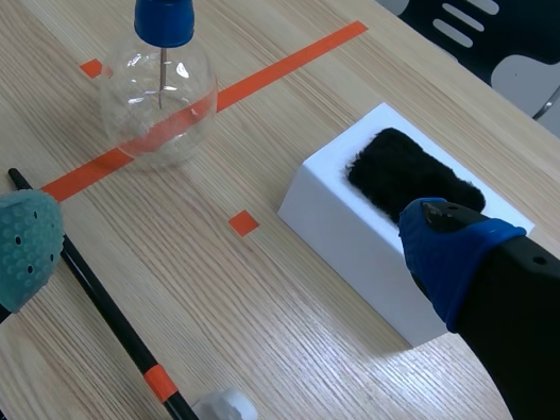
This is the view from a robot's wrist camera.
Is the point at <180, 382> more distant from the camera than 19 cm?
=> yes
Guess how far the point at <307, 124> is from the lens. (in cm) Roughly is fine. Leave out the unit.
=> 43
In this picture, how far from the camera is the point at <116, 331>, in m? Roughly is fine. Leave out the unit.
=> 0.27
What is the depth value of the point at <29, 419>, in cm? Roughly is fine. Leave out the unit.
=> 25
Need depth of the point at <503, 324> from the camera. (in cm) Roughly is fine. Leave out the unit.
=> 8
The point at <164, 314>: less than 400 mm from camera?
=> yes
